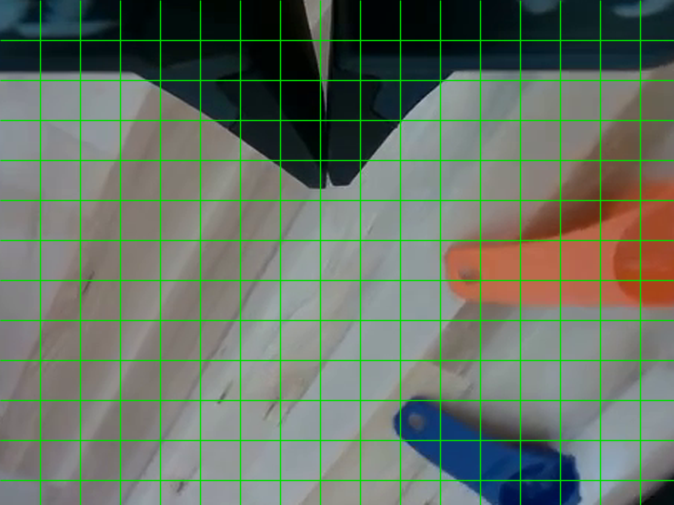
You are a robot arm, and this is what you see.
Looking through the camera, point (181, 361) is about 25.3 centimetres away.
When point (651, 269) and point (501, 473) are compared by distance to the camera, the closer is point (651, 269).
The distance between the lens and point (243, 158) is 20.6 centimetres.
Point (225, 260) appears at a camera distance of 22.8 centimetres.
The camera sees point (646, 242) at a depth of 22.0 centimetres.
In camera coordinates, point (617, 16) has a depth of 3.4 centimetres.
